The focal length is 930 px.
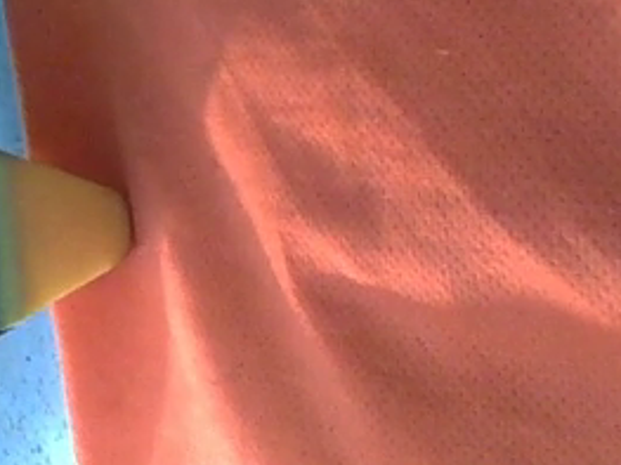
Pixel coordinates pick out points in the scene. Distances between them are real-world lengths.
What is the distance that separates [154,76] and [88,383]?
7.7cm

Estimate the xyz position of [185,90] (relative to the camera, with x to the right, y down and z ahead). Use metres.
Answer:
(-0.025, -0.028, 0.181)

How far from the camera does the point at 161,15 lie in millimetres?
181

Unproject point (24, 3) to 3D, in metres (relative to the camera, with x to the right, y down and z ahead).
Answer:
(-0.068, -0.055, 0.211)

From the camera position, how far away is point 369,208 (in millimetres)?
152

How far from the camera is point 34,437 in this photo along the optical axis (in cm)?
32.3

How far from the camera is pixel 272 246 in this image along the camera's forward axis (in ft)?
0.56

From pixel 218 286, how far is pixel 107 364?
0.04m

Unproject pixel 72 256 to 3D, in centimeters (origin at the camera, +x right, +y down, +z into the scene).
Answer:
(-4.8, 0.5, 18.0)

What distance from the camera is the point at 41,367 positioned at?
0.30 metres

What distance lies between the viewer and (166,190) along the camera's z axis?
0.19 m

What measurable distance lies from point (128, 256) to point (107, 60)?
4.4cm

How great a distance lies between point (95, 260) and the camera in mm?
186

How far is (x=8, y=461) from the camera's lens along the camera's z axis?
346mm

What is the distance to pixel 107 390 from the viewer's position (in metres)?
0.21
